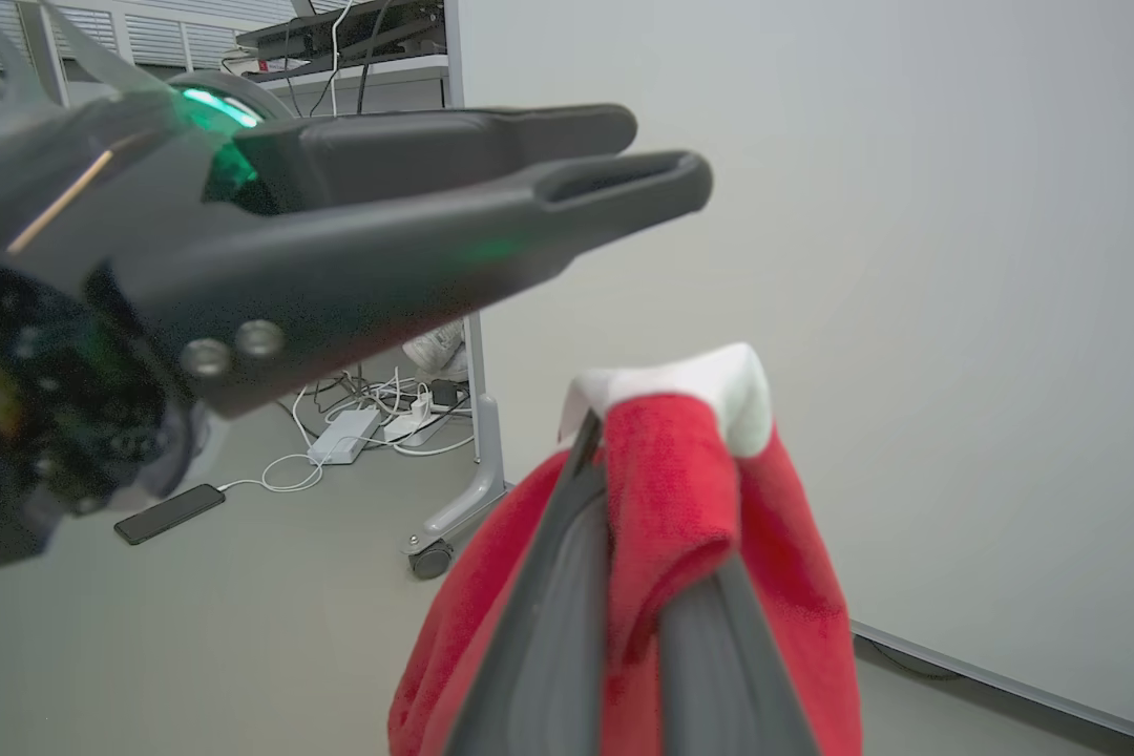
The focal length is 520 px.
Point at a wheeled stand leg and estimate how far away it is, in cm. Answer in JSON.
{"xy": [428, 552], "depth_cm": 80.4}
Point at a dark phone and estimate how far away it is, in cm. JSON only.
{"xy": [159, 518], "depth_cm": 92.1}
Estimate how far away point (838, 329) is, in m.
0.558
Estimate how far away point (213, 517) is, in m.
0.933
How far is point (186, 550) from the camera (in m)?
0.852
